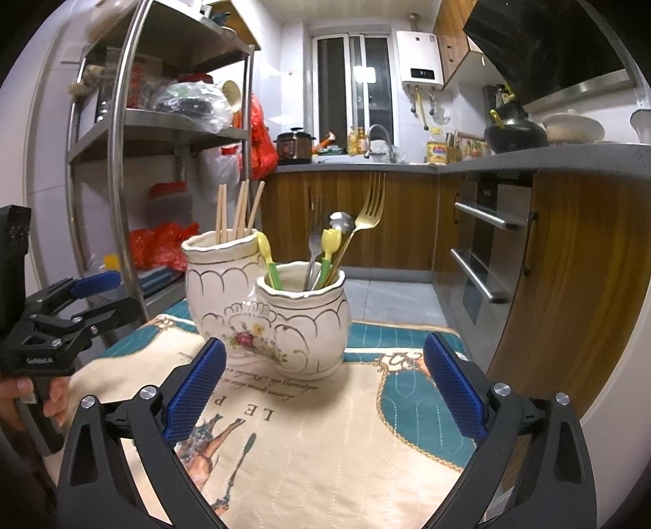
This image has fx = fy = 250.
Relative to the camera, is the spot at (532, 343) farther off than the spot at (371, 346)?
Yes.
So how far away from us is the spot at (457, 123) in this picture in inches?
The spot at (457, 123) has a depth from the camera of 59.1 inches.
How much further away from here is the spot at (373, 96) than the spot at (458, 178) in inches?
The camera's distance to the spot at (373, 96) is greater than its distance to the spot at (458, 178) by 32.6 inches.
